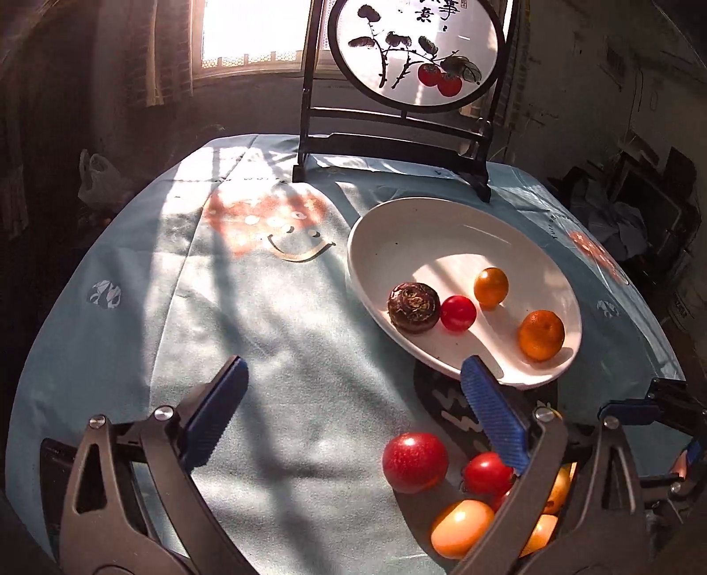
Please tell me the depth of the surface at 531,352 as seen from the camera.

Estimated at 193 millimeters.

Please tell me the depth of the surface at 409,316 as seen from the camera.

Estimated at 201 millimeters.

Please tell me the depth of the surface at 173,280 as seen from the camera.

Estimated at 217 millimeters.

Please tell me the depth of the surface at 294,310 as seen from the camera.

Estimated at 219 millimeters.

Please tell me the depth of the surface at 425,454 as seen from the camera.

Estimated at 119 millimeters.

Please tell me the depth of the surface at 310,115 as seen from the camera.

Estimated at 400 millimeters.

